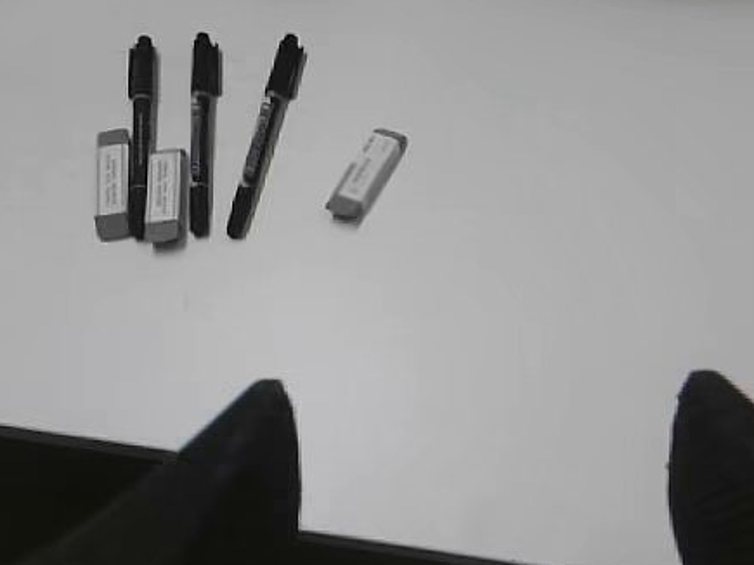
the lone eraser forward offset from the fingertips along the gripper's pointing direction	30 centimeters.
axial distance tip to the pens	34 centimeters.
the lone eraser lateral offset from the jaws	Left 6 centimeters.
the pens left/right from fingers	Left 14 centimeters.
